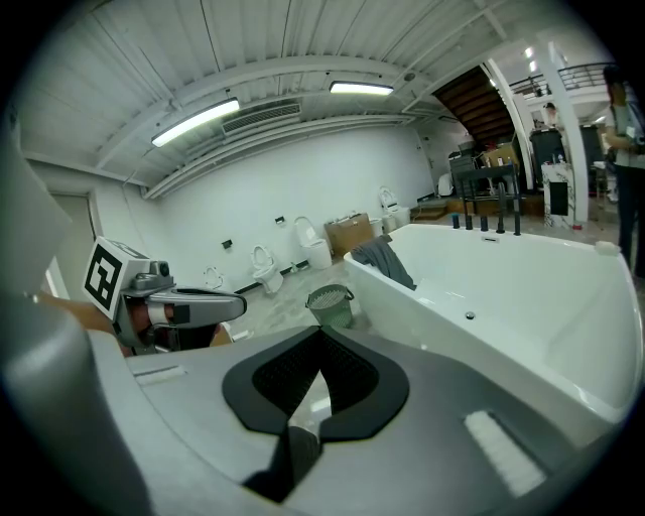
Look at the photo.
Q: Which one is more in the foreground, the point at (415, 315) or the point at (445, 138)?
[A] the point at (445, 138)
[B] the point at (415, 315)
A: [B]
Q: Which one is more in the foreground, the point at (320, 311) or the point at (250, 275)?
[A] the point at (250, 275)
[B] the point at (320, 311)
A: [B]
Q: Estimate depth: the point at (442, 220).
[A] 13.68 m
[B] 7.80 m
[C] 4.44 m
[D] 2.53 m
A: [D]
